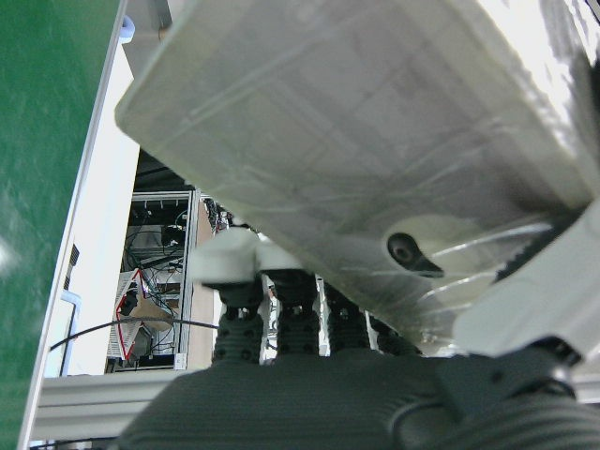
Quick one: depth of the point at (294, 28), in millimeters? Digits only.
123

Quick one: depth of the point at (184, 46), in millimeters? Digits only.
113

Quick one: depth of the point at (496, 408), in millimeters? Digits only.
82

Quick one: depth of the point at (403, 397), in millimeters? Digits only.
98

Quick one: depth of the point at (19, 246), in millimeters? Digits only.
306

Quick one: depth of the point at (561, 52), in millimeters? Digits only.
144

